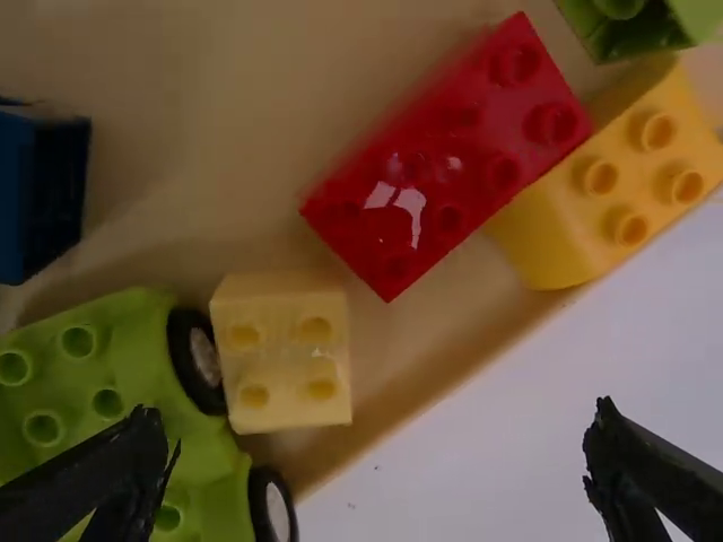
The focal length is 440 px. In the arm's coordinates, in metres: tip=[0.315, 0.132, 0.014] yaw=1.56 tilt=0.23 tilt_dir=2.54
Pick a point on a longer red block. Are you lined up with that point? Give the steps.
Longer red block: pixel (446, 158)
Spot straight below the gripper: (355, 351)
Error right in the image ≈ 0.019 m
Error up in the image ≈ 0.057 m
Image right, in the arm's axes = (cos(yaw), sin(yaw)) = (cos(1.56), sin(1.56)) = (0.011, 1.000)
Image up, in the arm's axes = (-sin(yaw), cos(yaw)) = (-1.000, 0.011)
Move = error right × image right + error up × image up = 0.019 × (0.011, 1.000) + 0.057 × (-1.000, 0.011) = (-0.057, 0.020) m
Goal = tip + move = (0.315, 0.132) + (-0.057, 0.020) = (0.258, 0.152) m
Length of the move = √((-0.057)² + 0.020²) = 0.060 m
Lined up (within 0.02 m)? 0.060 ≥ 0.02, so no
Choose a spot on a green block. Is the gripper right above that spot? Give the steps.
Green block: pixel (632, 24)
Spot straight below the gripper: (355, 351)
Error right in the image ≈ 0.065 m
Error up in the image ≈ 0.088 m
Image right, in the arm's axes = (cos(yaw), sin(yaw)) = (cos(1.56), sin(1.56)) = (0.011, 1.000)
Image up, in the arm's axes = (-sin(yaw), cos(yaw)) = (-1.000, 0.011)
Move = error right × image right + error up × image up = 0.065 × (0.011, 1.000) + 0.088 × (-1.000, 0.011) = (-0.087, 0.066) m
Goal = tip + move = (0.315, 0.132) + (-0.087, 0.066) = (0.228, 0.198) m
Length of the move = √((-0.087)² + 0.066²) = 0.109 m
Lined up (within 0.02 m)? 0.109 ≥ 0.02, so no
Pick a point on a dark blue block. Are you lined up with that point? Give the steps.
Dark blue block: pixel (44, 186)
Spot straight below the gripper: (355, 351)
Error right in the image ≈ -0.066 m
Error up in the image ≈ 0.052 m
Image right, in the arm's axes = (cos(yaw), sin(yaw)) = (cos(1.56), sin(1.56)) = (0.011, 1.000)
Image up, in the arm's axes = (-sin(yaw), cos(yaw)) = (-1.000, 0.011)
Move = error right × image right + error up × image up = -0.066 × (0.011, 1.000) + 0.052 × (-1.000, 0.011) = (-0.053, -0.065) m
Goal = tip + move = (0.315, 0.132) + (-0.053, -0.065) = (0.262, 0.067) m
Length of the move = √((-0.053)² + (-0.065)²) = 0.084 m
Lined up (within 0.02 m)? 0.084 ≥ 0.02, so no
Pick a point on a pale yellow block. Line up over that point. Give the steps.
Pale yellow block: pixel (282, 352)
Spot straight below the gripper: (355, 351)
Error right in the image ≈ -0.020 m
Error up in the image ≈ 0.011 m
Image right, in the arm's axes = (cos(yaw), sin(yaw)) = (cos(1.56), sin(1.56)) = (0.011, 1.000)
Image up, in the arm's axes = (-sin(yaw), cos(yaw)) = (-1.000, 0.011)
Move = error right × image right + error up × image up = -0.020 × (0.011, 1.000) + 0.011 × (-1.000, 0.011) = (-0.011, -0.020) m
Goal = tip + move = (0.315, 0.132) + (-0.011, -0.020) = (0.304, 0.112) m
Length of the move = √((-0.011)² + (-0.020)²) = 0.023 m
Lined up before moving (within 0.02 m)? 0.023 ≥ 0.02, so no
